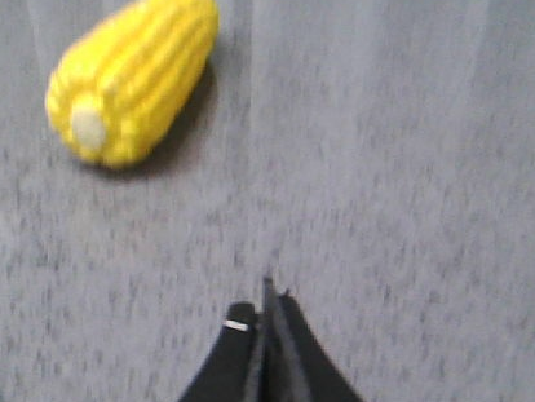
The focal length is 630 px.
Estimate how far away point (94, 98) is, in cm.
25.0
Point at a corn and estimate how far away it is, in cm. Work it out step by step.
Pixel: (124, 79)
Opposite edges: (92, 29), (182, 108)
Span in pixels = sqrt((182 - 92)^2 + (108 - 29)^2) = 120 px
Physical span ≈ 5.2 cm
Depth = focal length * physical span / span in pixels = 630 * 5.2 / 120 = 27.3 cm
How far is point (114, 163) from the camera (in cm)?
26.4
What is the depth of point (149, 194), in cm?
26.0
